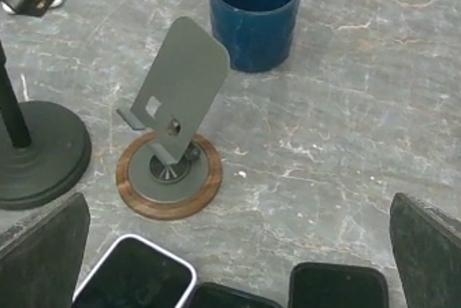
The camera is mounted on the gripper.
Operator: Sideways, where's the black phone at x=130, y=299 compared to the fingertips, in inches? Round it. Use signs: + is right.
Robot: -3
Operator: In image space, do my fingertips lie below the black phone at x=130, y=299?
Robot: no
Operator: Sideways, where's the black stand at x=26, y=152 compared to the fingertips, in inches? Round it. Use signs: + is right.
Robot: -7
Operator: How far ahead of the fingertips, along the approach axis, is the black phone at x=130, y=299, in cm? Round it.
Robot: 8
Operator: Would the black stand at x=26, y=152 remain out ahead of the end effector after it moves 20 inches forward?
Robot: no
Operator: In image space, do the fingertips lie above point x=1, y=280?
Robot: yes
